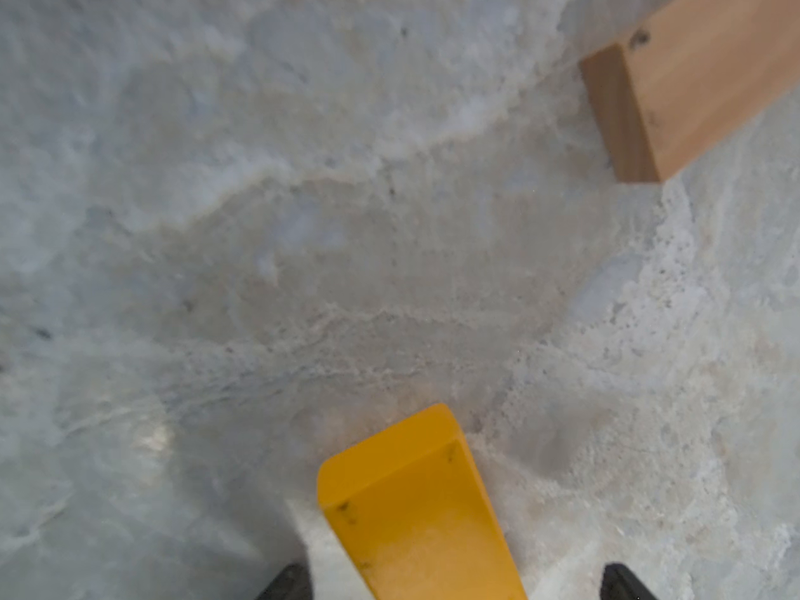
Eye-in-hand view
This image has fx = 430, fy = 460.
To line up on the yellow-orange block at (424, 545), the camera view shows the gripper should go up.
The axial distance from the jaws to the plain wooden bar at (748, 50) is 1.1 inches.
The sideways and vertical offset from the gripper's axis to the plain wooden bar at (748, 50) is 2.0 inches right and 3.8 inches up.
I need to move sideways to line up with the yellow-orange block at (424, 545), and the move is 0.3 inches left.
